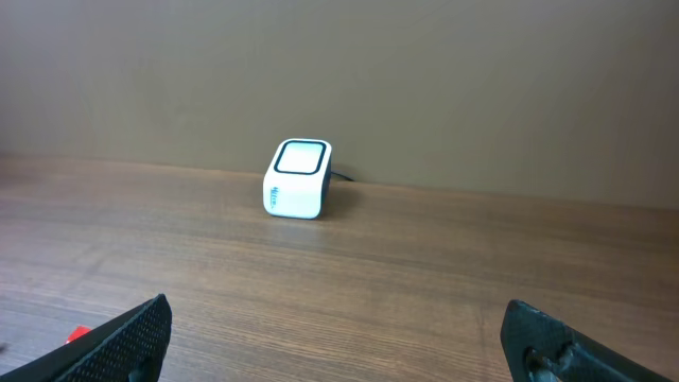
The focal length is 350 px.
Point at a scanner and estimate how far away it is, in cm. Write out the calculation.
Position in the image: (298, 179)
Opposite edges: (265, 175), (328, 181)
Span in the image = √((328 − 265)² + (181 − 175)²) = 63 px
Actual span ≈ 9.5 cm
Depth = focal length × actual span / span in the image = 350 × 9.5 / 63 = 52.8 cm
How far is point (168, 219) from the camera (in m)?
0.52
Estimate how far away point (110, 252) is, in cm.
43.8
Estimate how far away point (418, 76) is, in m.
0.55
